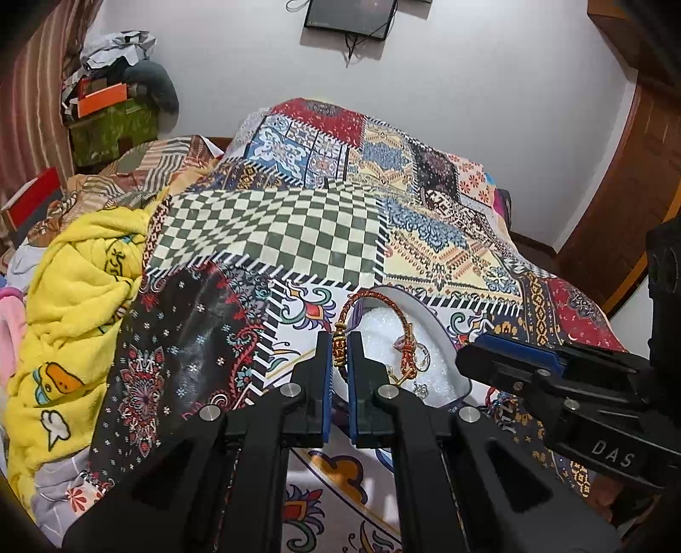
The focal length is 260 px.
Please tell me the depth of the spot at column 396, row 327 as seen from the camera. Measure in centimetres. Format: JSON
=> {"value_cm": 17.8}
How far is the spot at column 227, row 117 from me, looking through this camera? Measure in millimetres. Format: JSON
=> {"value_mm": 1180}
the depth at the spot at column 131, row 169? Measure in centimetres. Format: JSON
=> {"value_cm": 62.4}
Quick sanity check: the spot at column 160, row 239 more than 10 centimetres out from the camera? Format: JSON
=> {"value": true}
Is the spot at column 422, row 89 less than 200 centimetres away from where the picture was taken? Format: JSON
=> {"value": true}
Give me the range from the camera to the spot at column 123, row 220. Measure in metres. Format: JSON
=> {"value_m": 0.276}
